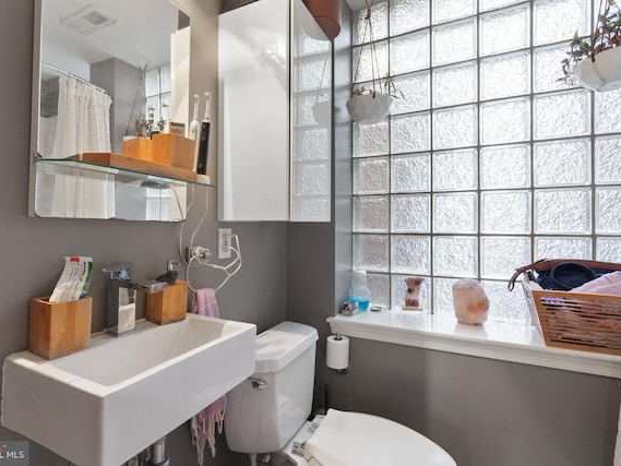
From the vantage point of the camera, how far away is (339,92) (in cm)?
154

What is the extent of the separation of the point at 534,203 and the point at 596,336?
1.81 ft

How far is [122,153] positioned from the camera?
856 millimetres

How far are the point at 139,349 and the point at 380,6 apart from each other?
1875 millimetres

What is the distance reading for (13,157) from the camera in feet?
2.22

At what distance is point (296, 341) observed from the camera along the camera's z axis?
1.23 meters

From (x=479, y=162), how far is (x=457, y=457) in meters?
1.23

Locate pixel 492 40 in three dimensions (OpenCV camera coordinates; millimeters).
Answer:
(816, -862, 1443)

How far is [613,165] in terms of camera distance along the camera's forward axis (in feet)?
4.11

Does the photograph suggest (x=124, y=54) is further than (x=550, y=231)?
No

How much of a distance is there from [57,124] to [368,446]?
4.15 feet

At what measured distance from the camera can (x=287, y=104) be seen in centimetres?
108

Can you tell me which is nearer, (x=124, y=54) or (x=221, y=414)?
(x=124, y=54)

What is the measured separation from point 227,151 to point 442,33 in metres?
1.20

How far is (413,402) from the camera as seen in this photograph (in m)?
1.33

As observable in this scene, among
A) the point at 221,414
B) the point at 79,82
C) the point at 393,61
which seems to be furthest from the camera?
the point at 393,61

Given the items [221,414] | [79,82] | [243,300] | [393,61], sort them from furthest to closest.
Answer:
[393,61]
[243,300]
[221,414]
[79,82]

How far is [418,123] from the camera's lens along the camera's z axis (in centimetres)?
157

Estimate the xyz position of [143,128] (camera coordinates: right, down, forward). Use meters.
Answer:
(-0.49, -0.30, 0.91)

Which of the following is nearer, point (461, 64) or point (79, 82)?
point (79, 82)

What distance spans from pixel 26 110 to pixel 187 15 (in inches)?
24.4

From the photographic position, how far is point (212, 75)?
1145 millimetres

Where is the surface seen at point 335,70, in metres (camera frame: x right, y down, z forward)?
(0.12, -0.77, 1.50)
